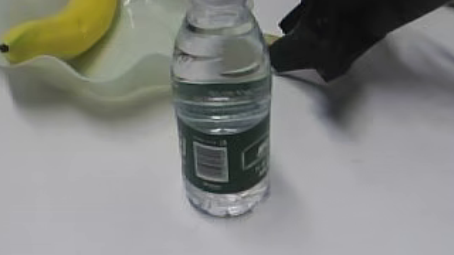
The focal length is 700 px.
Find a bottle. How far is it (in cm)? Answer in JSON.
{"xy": [220, 60], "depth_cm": 37.8}
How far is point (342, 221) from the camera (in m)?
0.462
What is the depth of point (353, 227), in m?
0.459
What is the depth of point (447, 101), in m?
0.549
